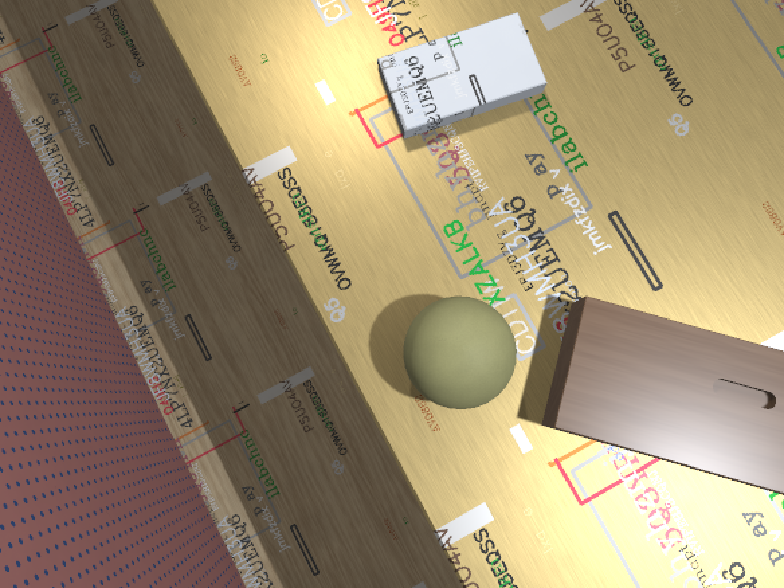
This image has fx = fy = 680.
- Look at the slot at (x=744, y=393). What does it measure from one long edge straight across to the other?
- About 1.0 centimeters.
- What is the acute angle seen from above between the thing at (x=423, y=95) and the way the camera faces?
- About 69 degrees.
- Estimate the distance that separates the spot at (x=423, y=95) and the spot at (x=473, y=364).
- About 18.6 centimeters.
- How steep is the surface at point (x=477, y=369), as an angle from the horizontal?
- About 24 degrees.
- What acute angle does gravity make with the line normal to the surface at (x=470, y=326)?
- About 22 degrees.
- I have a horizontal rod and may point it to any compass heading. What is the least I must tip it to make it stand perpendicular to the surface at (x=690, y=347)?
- About 90 degrees.
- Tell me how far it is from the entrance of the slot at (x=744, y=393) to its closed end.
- About 0.5 centimeters.
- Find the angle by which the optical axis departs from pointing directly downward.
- About 9 degrees.
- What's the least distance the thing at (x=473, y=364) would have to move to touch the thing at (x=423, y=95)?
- About 11.7 centimeters.
